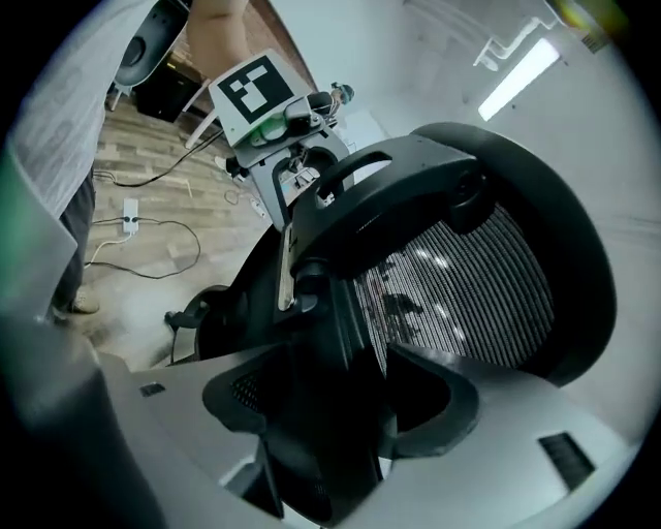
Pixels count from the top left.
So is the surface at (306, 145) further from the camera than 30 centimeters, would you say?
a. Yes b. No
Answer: b
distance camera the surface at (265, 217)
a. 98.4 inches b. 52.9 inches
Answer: a
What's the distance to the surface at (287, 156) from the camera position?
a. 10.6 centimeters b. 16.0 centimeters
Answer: b
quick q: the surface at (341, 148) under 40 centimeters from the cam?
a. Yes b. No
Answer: a
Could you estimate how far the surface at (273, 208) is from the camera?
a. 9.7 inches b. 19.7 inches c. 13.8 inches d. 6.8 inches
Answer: d
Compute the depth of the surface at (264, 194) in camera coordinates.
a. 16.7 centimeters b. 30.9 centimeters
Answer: a
